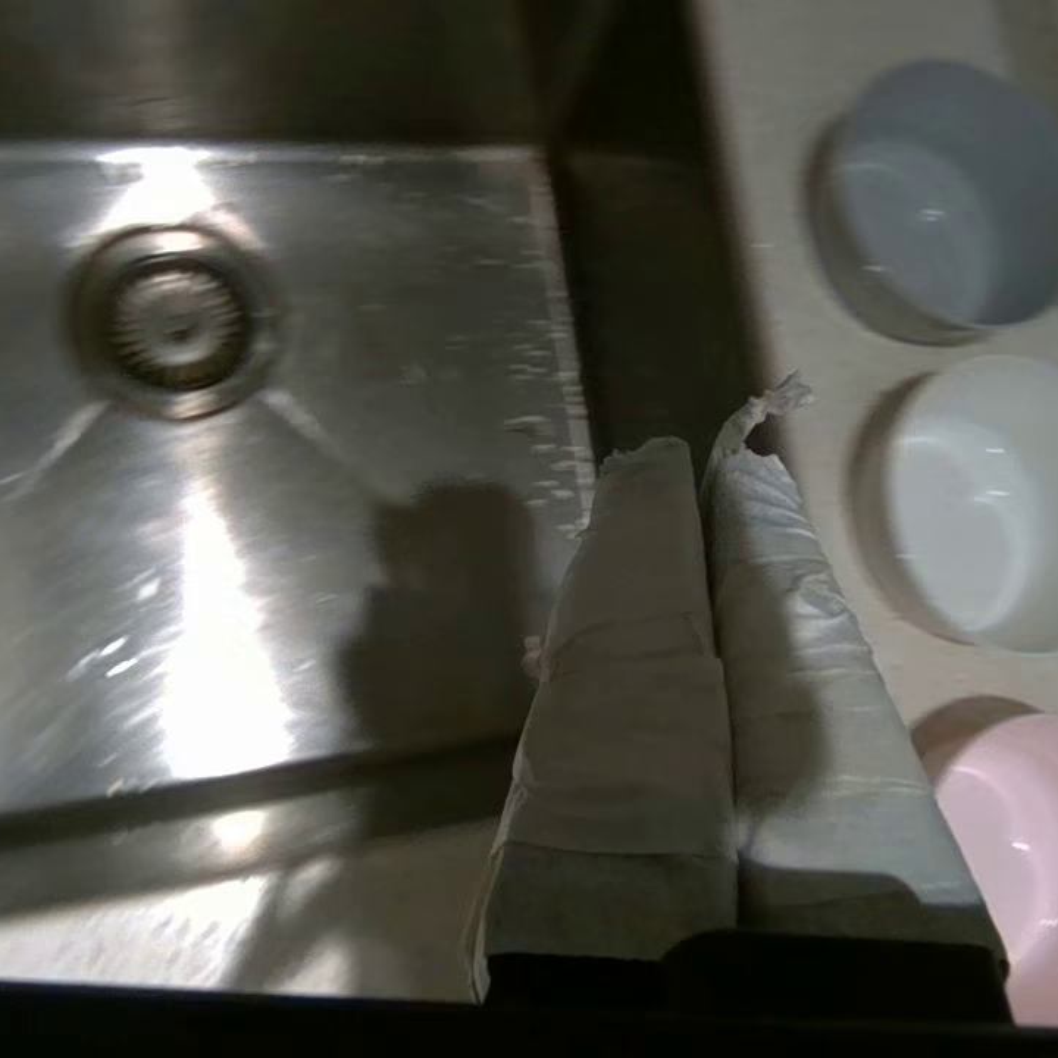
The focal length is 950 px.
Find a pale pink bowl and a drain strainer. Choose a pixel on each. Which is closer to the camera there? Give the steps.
Pale pink bowl: pixel (1051, 805), depth: about 38.9 cm
Drain strainer: pixel (169, 296), depth: about 56.1 cm
Depths: 38.9 < 56.1
Answer: pale pink bowl
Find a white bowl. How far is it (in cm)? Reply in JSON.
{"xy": [1005, 504], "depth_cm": 41.5}
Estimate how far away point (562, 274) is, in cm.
62.5
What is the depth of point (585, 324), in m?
0.614
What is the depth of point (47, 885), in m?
0.454
